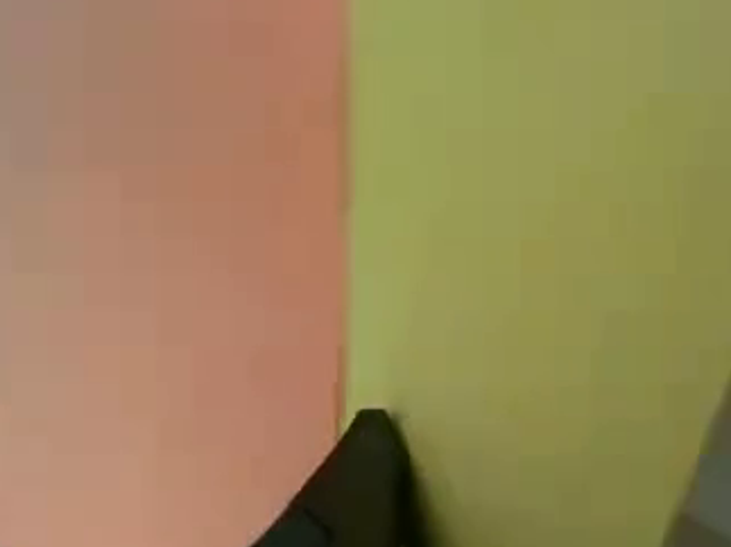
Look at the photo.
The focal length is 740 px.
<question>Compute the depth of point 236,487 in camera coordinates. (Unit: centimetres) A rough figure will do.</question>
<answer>16 cm.</answer>
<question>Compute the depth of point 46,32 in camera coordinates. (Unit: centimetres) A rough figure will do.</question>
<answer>20 cm.</answer>
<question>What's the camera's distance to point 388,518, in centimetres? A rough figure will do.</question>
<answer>7 cm.</answer>
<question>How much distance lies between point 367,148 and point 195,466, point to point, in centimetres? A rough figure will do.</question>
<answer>9 cm.</answer>
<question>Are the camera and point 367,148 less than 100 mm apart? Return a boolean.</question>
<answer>False</answer>
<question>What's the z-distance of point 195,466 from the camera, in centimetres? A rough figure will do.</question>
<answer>17 cm.</answer>
